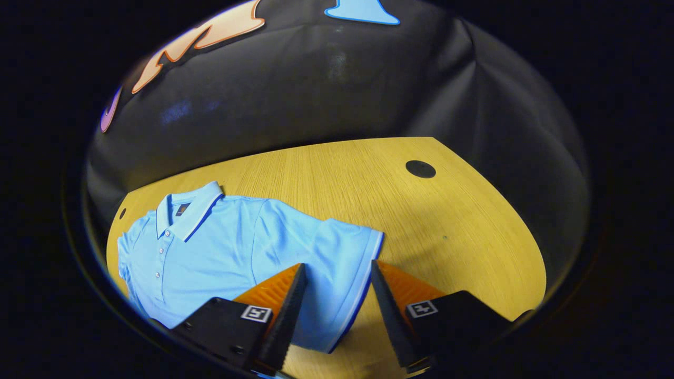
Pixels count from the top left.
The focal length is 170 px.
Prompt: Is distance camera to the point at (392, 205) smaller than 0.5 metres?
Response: yes

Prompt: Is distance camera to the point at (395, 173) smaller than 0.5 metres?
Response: yes

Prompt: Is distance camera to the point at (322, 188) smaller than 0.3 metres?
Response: yes

